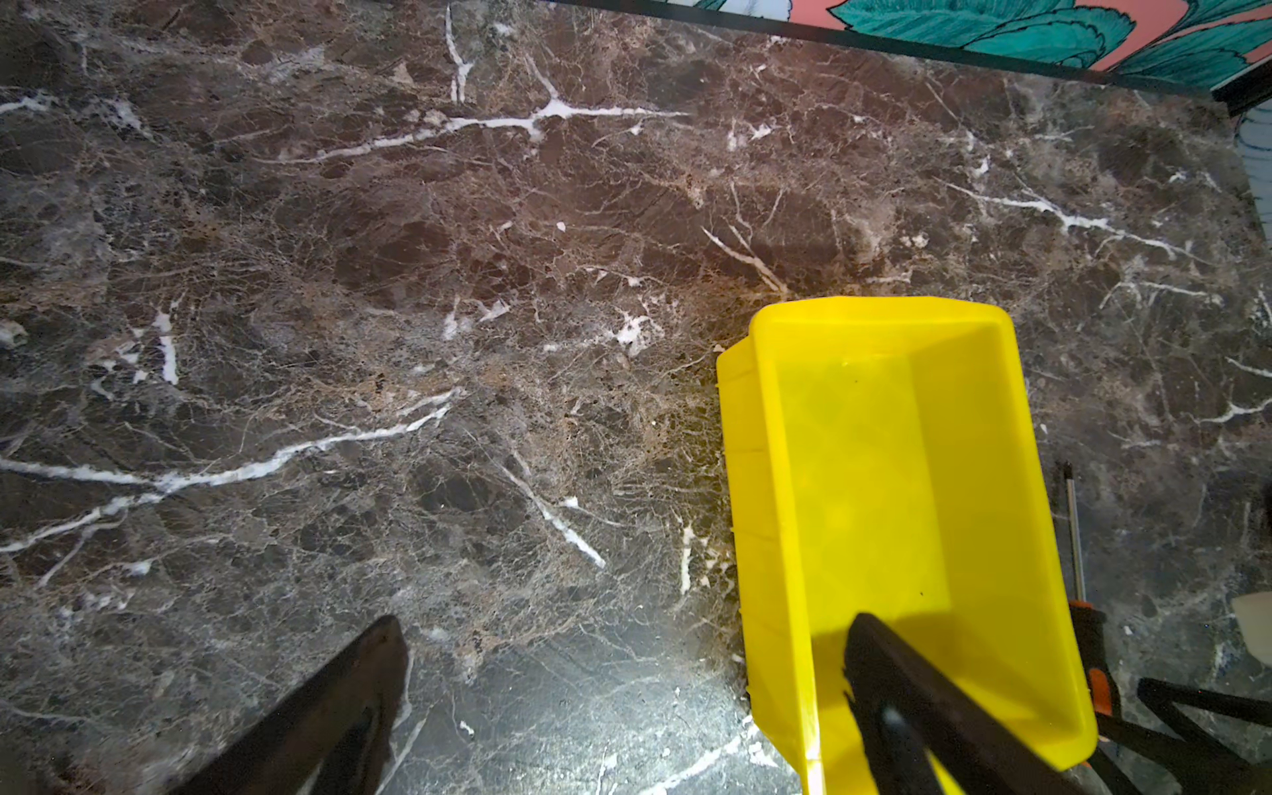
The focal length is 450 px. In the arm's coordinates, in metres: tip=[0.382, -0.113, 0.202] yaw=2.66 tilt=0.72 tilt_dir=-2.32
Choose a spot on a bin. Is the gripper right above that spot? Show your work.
Bin: at (763, 481)
Spot straight below the gripper: (552, 546)
Gap right in the picture ≈ 0.108 m
Gap up in the picture ≈ 0.034 m
Picture right, in the arm's axes = (cos(yaw), sin(yaw)) = (cos(2.66), sin(2.66)) = (-0.886, 0.463)
Picture up, in the arm's axes = (-sin(yaw), cos(yaw)) = (-0.463, -0.886)
Move = gap right × picture right + gap up × picture up = 0.108 × (-0.886, 0.463) + 0.034 × (-0.463, -0.886) = (-0.111, 0.020) m
Target = tip + move = (0.382, -0.113) + (-0.111, 0.020) = (0.271, -0.093) m
Distance to move = √((-0.111)² + 0.020²) = 0.113 m
Lined up (within 0.02 m)? 0.113 ≥ 0.02, so no
